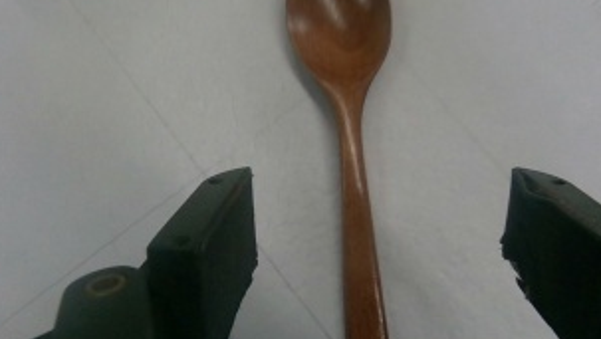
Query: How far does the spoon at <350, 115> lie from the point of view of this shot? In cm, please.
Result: Around 16 cm.
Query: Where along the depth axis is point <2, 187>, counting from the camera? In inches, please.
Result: Around 7 in.
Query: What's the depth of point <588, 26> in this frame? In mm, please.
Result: Around 175 mm.
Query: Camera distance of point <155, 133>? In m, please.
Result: Around 0.17 m.
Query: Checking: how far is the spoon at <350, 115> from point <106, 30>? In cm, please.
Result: Around 11 cm.
